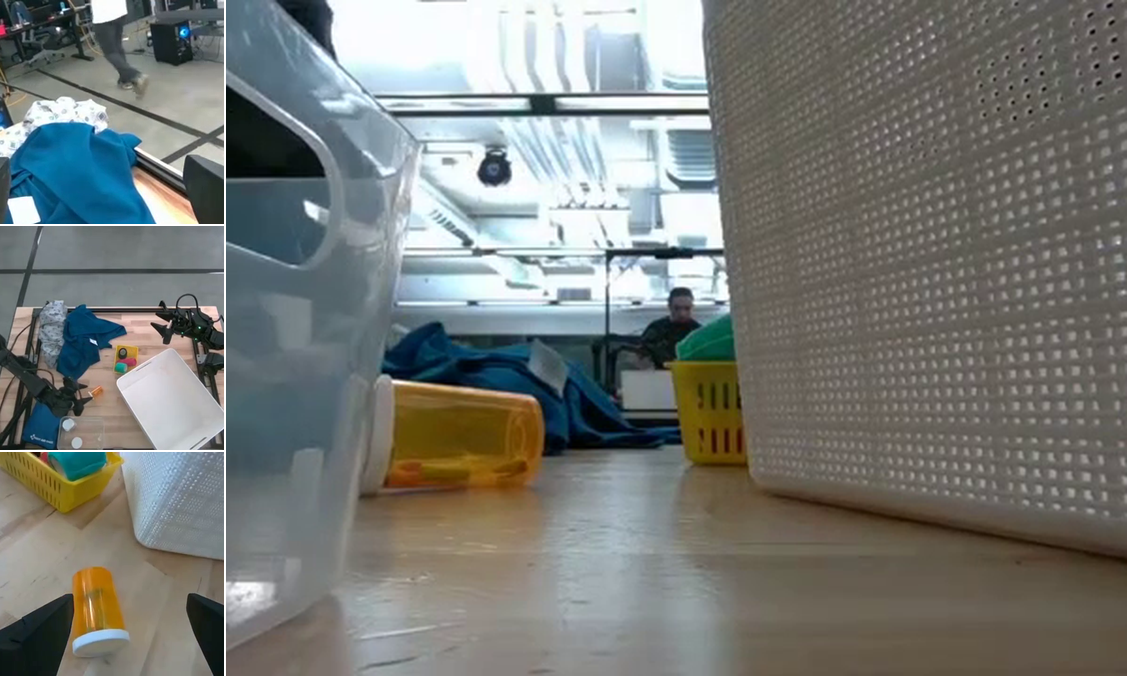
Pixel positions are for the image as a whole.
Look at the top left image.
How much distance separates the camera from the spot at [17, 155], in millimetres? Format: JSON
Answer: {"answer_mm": 538}
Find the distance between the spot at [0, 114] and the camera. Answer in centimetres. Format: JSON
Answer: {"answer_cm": 234.3}
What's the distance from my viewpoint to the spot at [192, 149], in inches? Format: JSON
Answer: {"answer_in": 82.3}
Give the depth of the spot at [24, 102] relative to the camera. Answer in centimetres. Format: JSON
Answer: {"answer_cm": 355.6}
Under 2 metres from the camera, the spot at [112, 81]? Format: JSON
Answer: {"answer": false}
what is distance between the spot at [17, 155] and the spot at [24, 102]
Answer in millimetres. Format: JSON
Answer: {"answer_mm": 3156}
